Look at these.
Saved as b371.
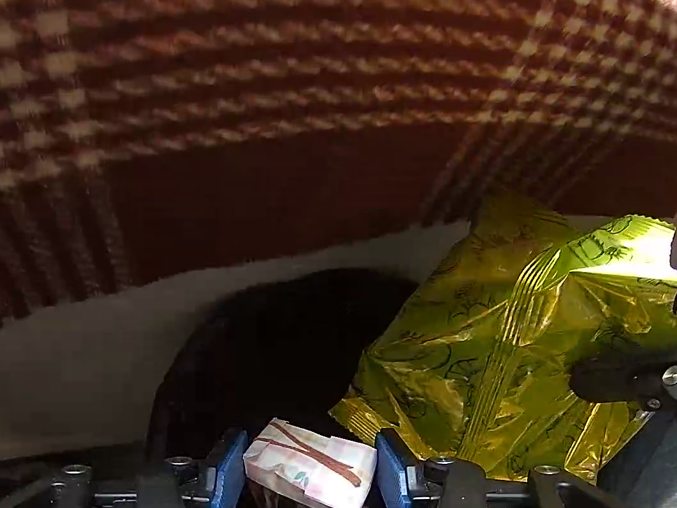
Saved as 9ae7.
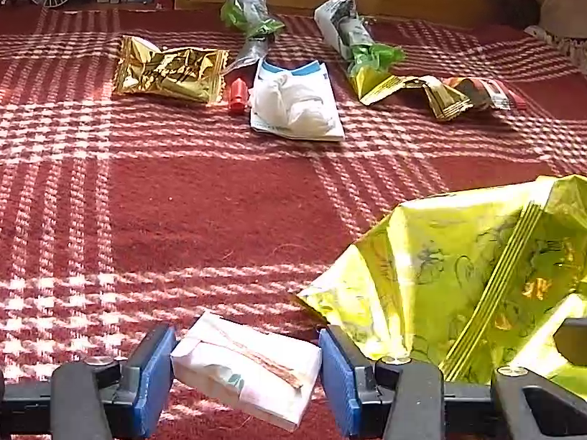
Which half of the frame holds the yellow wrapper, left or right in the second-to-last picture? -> right
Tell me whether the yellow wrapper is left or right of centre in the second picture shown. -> left
